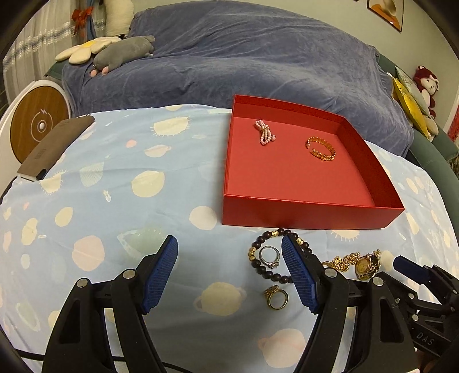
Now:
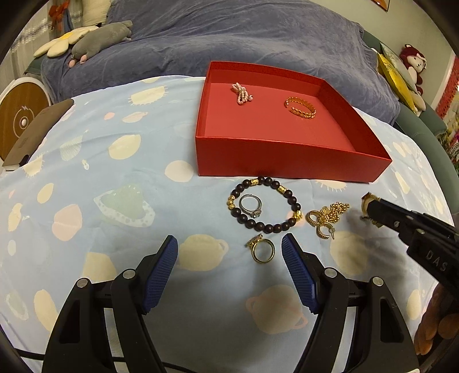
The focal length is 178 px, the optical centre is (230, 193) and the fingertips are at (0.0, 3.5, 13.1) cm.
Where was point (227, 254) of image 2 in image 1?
[245, 301]
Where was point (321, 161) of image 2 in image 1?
[338, 215]
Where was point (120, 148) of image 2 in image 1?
[143, 184]
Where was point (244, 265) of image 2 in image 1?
[259, 311]
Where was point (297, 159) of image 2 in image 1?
[317, 214]
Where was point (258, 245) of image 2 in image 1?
[274, 294]
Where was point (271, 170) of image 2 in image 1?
[291, 221]
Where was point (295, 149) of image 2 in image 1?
[315, 206]
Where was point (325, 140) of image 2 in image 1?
[343, 188]
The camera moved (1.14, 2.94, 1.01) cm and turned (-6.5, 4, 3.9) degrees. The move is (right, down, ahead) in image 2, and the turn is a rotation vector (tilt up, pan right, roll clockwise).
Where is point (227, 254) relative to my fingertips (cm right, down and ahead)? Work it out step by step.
Same point in image 1: (245, 301)
Lens distortion: too large to triangulate
Estimated depth ≈ 13.5 cm
Right of the camera ≈ -0.2 cm
Down from the camera ≈ 4.9 cm
Offset = (right, down, depth) − fingertips = (-0.2, 4.9, 13.5) − (0.0, 3.5, 13.1) = (-0.2, 1.4, 0.4) cm
Between the fingers? maybe
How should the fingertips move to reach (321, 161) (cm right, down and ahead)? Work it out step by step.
Same point in image 1: (338, 215)
Lens distortion: too large to triangulate
Estimated depth ≈ 16.2 cm
Right of the camera ≈ 9.2 cm
Down from the camera ≈ -3.2 cm
Offset = (right, down, depth) − fingertips = (9.2, -3.2, 16.2) − (0.0, 3.5, 13.1) = (9.2, -6.7, 3.1) cm
Between the fingers? no
